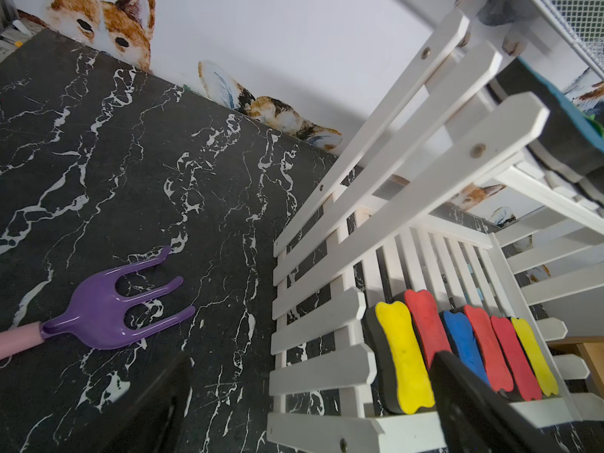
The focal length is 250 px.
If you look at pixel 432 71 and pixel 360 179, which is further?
pixel 360 179

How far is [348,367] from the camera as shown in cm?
16.7

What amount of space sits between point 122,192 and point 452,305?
1.312ft

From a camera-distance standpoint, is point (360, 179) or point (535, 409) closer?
point (360, 179)

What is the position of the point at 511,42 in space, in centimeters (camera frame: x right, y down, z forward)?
(33.5, -27.6, 38.4)

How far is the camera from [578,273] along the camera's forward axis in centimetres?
27.5

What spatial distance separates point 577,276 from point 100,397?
491mm

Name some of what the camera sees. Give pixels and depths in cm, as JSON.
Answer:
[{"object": "shelf", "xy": [409, 191], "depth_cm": 14.6}]

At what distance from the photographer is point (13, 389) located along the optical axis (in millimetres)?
204

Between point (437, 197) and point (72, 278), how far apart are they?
31.8cm

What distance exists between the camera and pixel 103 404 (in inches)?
8.66

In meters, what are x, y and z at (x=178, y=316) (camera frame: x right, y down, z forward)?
(-0.126, 0.086, 0.267)

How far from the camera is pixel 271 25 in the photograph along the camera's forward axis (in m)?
0.38

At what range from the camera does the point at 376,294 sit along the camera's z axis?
0.752ft

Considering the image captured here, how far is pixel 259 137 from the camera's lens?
0.46 metres

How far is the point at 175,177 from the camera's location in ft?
1.14

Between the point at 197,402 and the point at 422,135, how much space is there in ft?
0.94

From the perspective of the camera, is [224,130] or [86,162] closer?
[86,162]
